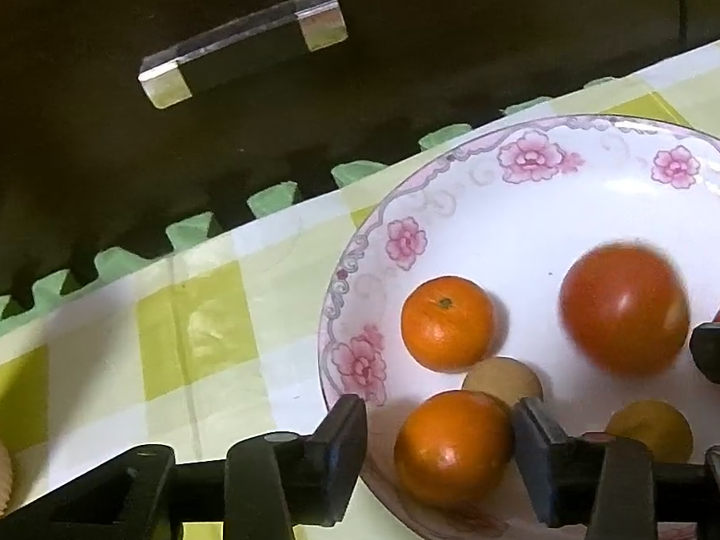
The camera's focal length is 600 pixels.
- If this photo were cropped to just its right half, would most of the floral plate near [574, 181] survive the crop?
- yes
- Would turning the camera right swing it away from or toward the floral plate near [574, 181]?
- toward
